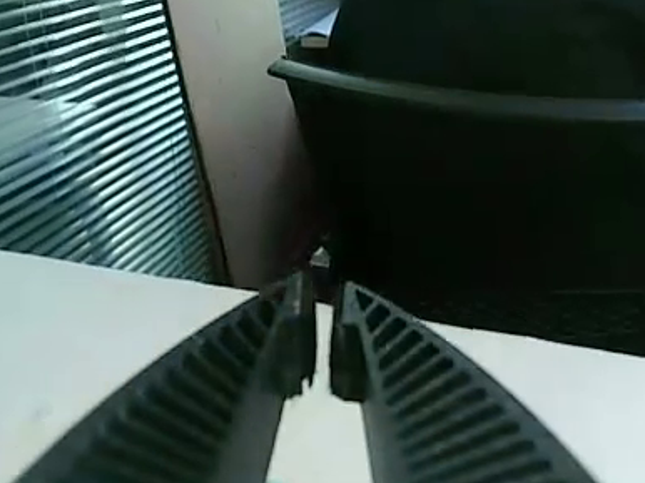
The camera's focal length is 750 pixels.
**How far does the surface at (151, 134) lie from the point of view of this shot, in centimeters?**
132.9 cm.

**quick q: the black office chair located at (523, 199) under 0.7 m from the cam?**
No.

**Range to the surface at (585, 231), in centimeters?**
86.8 cm.

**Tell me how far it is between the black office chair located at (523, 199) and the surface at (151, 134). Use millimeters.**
722 mm.

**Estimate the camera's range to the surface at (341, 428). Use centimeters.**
53.7 cm.

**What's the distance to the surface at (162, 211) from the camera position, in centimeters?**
139.3 cm.

